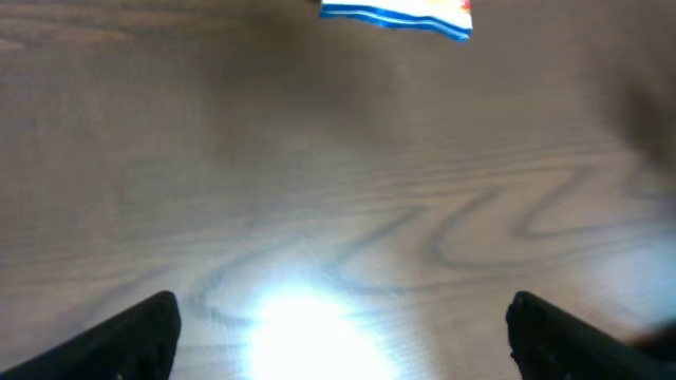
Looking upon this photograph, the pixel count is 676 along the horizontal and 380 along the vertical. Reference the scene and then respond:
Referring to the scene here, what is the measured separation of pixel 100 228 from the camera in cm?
26.0

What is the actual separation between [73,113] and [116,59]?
0.052m

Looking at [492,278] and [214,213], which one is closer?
[214,213]

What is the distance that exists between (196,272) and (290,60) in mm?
191

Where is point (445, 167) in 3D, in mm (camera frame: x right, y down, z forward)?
(97, -21, 320)

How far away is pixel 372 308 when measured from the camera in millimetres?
306

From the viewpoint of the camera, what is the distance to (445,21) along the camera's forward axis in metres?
0.274

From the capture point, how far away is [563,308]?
347mm

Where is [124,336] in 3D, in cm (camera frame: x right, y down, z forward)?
(-4.6, 3.1, 7.2)

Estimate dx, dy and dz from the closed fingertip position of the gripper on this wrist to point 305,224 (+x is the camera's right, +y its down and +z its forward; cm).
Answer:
(-2.9, -0.5, 19.8)

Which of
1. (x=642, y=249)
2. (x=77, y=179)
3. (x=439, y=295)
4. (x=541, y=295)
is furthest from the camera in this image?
(x=642, y=249)

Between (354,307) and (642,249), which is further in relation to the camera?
(642,249)

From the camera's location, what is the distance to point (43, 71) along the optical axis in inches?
9.90

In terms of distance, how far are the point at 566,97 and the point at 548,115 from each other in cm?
2.9

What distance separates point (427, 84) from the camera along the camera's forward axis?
31.4 centimetres

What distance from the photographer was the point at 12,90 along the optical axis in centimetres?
24.7

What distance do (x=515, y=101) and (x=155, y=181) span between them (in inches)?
13.12

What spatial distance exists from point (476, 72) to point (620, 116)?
0.175m

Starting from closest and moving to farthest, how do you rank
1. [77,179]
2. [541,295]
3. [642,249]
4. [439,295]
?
[77,179] < [439,295] < [541,295] < [642,249]

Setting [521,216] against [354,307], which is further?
[521,216]

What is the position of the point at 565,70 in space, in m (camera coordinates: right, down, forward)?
(0.228, -0.122, 0.344)

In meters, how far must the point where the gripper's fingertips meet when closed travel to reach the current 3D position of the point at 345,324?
0.223

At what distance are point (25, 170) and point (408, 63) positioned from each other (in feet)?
1.033

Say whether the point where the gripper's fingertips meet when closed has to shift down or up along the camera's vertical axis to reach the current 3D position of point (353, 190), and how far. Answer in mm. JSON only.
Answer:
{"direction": "up", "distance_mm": 34}

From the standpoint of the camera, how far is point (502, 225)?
0.332 metres

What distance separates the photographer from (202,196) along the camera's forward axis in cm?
27.6

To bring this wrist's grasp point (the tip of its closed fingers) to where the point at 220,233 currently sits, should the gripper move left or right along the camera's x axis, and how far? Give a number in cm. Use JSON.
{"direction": "left", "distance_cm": 9.7}
